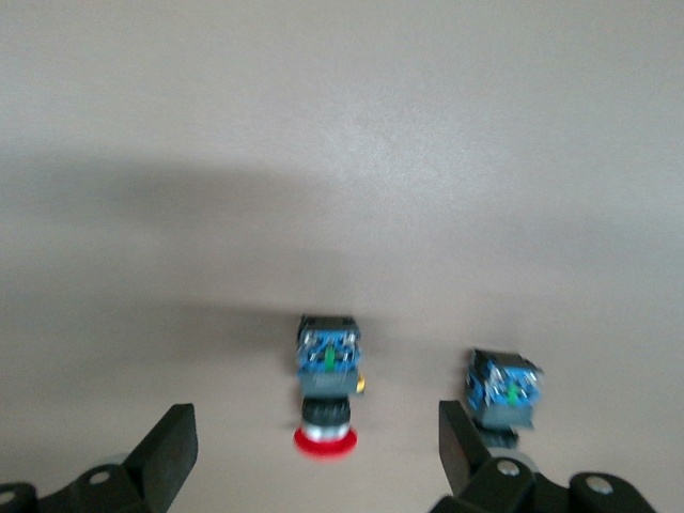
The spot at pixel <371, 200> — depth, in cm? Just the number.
23.6
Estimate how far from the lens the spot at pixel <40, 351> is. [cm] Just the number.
23.3
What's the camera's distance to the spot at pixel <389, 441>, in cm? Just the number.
26.9
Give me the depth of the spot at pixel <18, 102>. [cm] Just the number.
20.7
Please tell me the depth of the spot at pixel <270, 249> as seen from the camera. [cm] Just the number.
23.6
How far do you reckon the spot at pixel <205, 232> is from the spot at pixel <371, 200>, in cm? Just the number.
9.5
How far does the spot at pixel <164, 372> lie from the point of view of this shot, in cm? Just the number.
24.4
